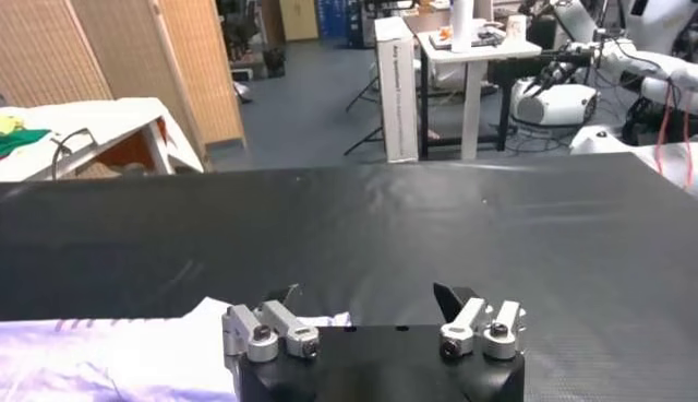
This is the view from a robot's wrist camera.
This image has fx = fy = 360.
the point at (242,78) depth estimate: 4.75 m
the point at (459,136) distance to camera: 2.64 m
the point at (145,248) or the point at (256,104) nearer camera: the point at (145,248)
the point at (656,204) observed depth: 0.44 m
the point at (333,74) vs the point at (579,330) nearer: the point at (579,330)
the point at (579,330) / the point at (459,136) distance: 2.49 m
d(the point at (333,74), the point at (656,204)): 4.52 m
